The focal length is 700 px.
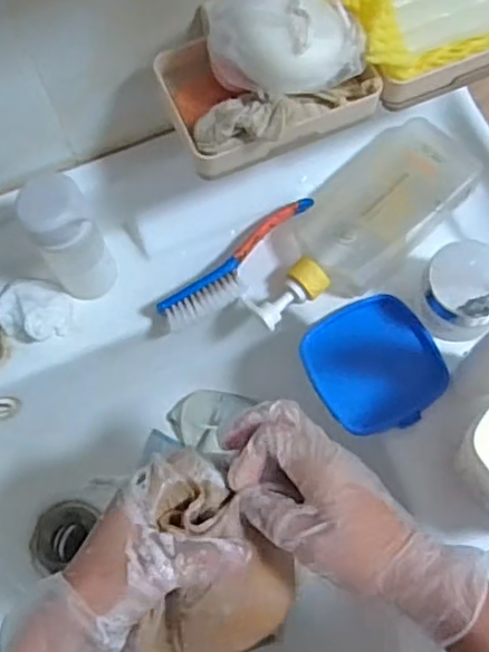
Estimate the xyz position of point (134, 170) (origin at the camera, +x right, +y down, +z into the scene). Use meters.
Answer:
(-0.086, -0.121, 0.535)

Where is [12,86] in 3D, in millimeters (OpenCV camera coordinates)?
(-149, -154, 438)

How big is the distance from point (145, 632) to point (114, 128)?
13.66 inches

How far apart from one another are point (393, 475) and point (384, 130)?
0.280 meters

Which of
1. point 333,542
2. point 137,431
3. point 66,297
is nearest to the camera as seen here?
point 333,542

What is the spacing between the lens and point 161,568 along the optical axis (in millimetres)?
392

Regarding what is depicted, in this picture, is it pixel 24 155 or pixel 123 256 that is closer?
pixel 24 155

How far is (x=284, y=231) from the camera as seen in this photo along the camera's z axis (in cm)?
57.9

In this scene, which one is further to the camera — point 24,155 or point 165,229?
point 165,229

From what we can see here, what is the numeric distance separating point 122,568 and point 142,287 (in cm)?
24.1

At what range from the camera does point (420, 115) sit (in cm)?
56.2

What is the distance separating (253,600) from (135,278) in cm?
26.3

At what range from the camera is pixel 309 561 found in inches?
15.22

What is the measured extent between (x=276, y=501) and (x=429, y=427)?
16.8 cm

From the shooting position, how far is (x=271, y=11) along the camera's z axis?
0.393 m

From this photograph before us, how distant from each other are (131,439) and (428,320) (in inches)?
11.58

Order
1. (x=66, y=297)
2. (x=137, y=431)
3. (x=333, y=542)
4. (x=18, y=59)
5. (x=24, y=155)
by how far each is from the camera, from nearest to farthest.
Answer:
(x=333, y=542)
(x=18, y=59)
(x=24, y=155)
(x=66, y=297)
(x=137, y=431)

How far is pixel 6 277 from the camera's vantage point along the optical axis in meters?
0.571

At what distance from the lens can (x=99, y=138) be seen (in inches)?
20.38

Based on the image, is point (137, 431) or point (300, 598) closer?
point (300, 598)

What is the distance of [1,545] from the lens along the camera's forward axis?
25.39 inches

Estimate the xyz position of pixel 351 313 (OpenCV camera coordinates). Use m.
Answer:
(0.083, -0.010, 0.547)

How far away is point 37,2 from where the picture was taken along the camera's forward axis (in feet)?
1.273
